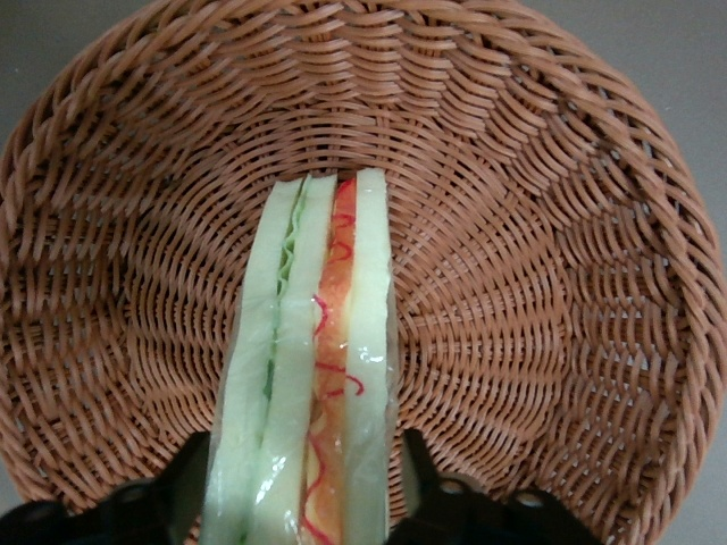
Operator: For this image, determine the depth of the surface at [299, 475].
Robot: 12.5 centimetres
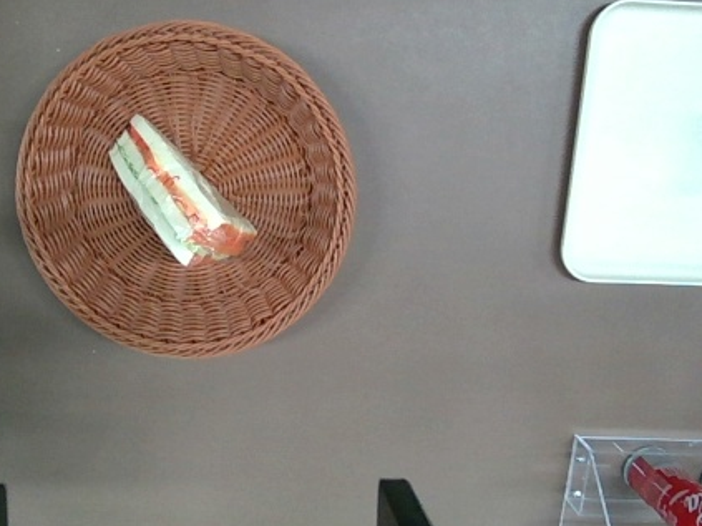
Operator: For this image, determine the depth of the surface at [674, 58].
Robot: 62.2 centimetres
